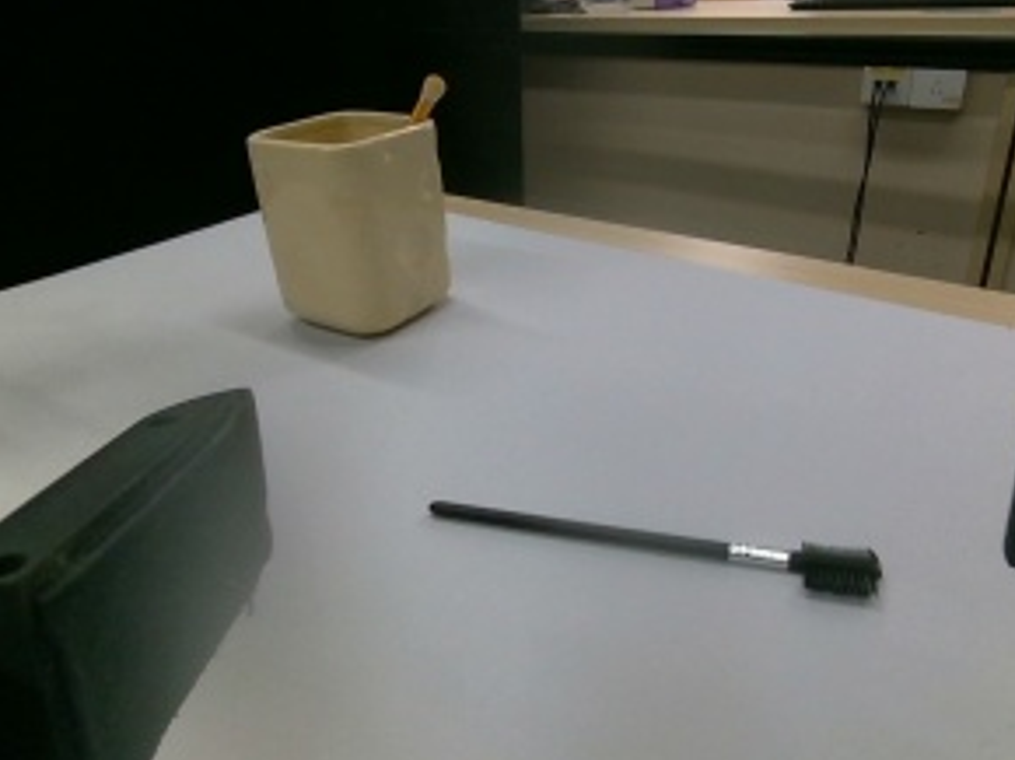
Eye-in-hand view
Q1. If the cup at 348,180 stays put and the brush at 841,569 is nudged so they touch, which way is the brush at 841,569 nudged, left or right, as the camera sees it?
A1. left

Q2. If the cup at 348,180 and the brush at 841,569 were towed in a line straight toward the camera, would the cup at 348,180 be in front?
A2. no

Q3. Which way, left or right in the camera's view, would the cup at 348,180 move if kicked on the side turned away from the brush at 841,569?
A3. right

